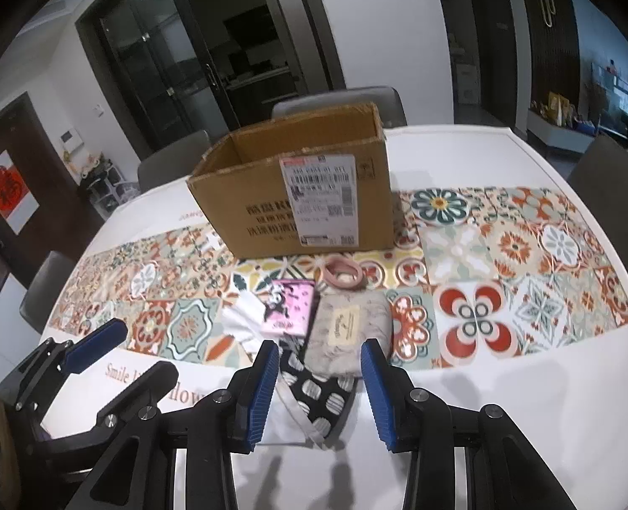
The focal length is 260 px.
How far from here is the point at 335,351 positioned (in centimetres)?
21.4

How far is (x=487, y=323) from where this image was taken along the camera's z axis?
218 mm

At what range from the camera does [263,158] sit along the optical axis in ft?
1.291

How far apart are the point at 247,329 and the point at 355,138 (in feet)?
0.965

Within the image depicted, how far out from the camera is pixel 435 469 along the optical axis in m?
0.043

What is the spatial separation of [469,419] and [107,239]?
3.204 ft

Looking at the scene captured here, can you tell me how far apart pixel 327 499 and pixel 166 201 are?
775mm

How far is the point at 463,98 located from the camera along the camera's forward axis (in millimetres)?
2472

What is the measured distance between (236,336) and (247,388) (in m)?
0.218

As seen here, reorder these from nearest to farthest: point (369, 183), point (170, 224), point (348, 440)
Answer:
point (348, 440) → point (369, 183) → point (170, 224)

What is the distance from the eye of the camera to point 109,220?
0.800 m

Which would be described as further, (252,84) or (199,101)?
(252,84)

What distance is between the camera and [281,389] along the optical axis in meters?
0.187

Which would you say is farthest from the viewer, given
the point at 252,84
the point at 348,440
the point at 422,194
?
the point at 252,84

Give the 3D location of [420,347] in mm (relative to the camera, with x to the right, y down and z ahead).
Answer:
(103, 89, 225)

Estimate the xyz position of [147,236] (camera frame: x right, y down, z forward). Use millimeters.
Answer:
(-416, -56, 553)

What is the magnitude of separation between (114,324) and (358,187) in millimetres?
242

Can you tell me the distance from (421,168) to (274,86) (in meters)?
3.143

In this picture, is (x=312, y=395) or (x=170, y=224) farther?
(x=170, y=224)

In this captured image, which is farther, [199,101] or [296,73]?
[199,101]

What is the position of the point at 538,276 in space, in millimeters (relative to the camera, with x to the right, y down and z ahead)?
(275, 18, 229)

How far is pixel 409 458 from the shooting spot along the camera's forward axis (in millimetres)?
158

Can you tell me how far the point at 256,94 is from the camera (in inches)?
112.22
